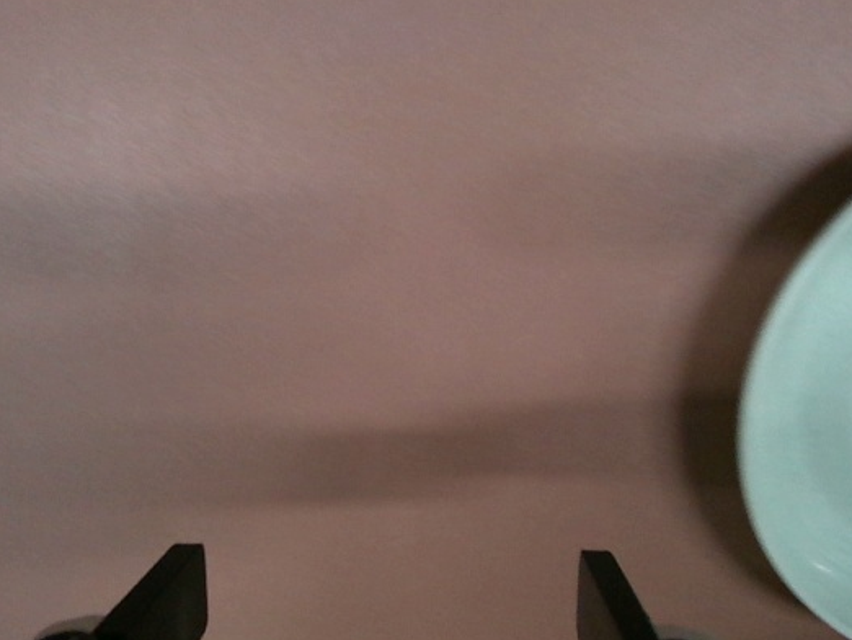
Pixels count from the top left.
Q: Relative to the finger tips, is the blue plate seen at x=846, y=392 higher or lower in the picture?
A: Higher.
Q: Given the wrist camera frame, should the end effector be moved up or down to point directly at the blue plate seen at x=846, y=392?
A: Up.
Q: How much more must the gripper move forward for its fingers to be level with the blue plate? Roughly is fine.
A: Roughly 5 cm.
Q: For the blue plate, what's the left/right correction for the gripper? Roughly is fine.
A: Right by 15 cm.
